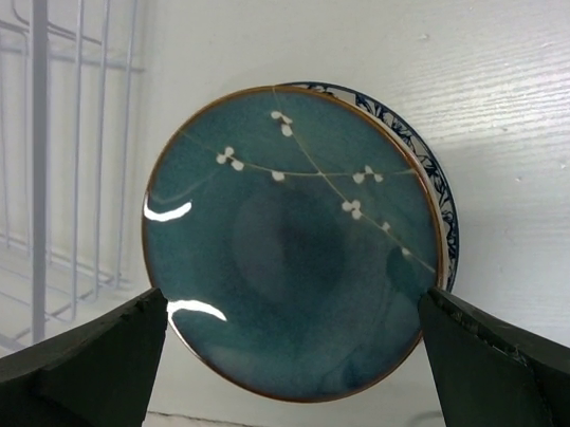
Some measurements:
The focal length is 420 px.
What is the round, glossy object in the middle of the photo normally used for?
It is normally used for serving or eating food.
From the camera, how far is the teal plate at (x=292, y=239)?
approx. 28.4 centimetres
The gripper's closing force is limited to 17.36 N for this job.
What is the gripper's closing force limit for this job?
17.36 N
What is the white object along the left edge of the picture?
It is a white wire rack.
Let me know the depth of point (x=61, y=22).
approx. 37.4 centimetres
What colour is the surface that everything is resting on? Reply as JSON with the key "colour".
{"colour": "white"}
